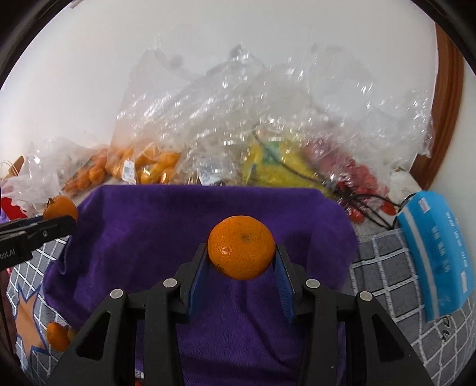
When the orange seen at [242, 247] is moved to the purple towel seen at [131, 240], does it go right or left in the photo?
left
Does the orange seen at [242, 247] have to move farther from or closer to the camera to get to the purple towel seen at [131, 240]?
farther
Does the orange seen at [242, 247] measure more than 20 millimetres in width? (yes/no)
yes
